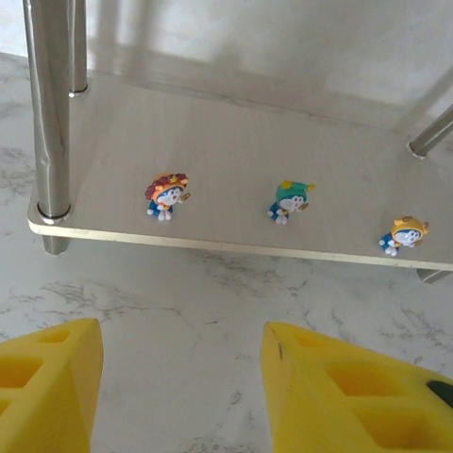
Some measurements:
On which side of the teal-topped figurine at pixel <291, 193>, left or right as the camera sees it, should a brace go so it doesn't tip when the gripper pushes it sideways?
right
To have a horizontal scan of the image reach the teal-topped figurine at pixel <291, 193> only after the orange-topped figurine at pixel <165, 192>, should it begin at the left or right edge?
left
